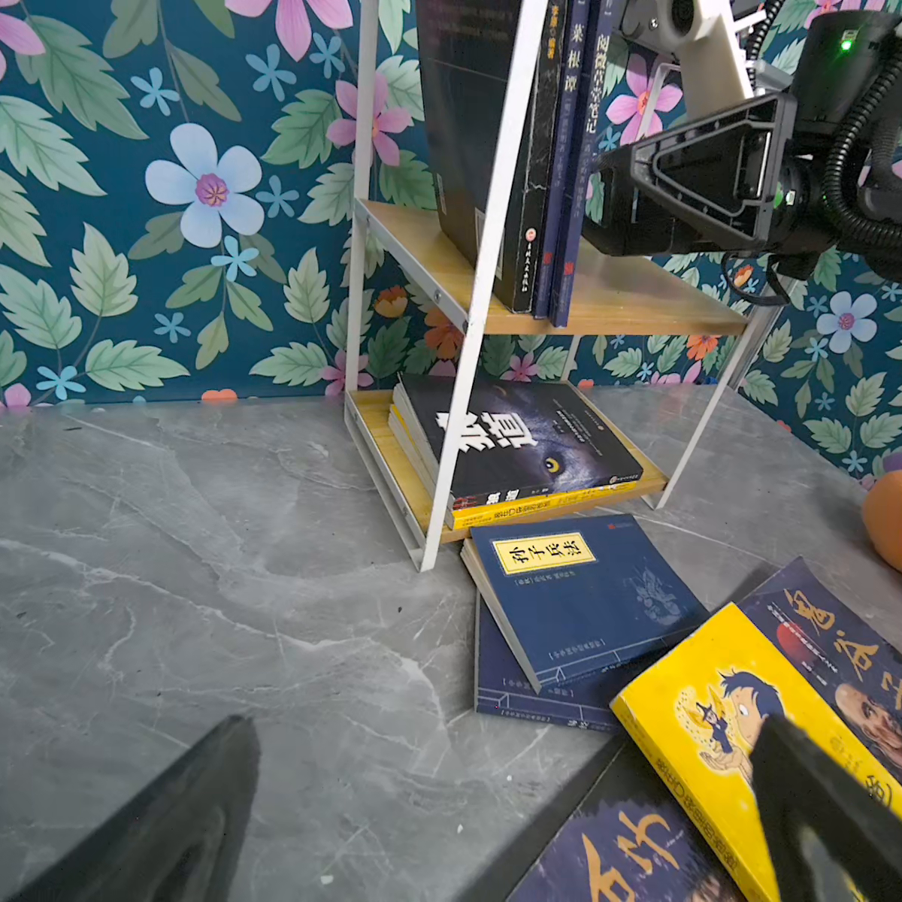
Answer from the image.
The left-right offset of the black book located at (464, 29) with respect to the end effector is 1.9 centimetres left.
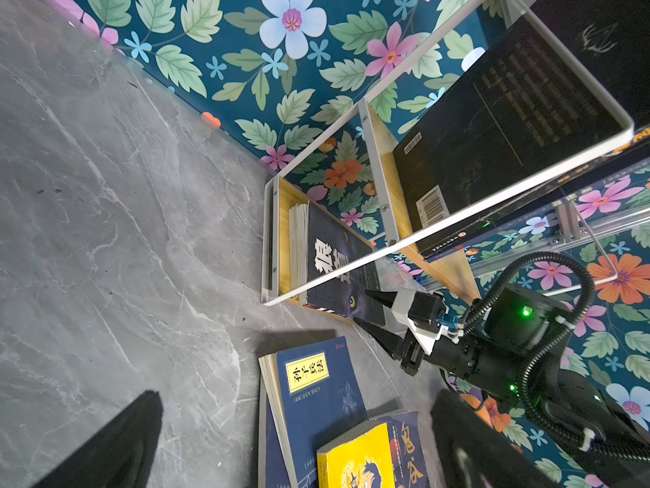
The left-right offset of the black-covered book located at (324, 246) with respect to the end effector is 4.3 centimetres right.
